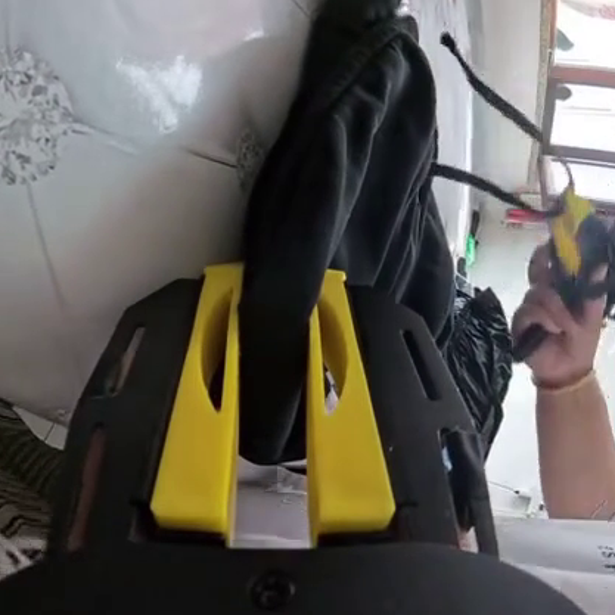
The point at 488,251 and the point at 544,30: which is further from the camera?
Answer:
The point at 488,251.
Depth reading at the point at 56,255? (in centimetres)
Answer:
11.1 cm.
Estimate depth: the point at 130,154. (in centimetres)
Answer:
12.7 cm.
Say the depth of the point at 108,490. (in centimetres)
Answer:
6.4 cm.
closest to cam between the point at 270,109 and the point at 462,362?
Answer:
The point at 270,109.
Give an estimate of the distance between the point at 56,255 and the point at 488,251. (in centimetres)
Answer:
310.4 cm.
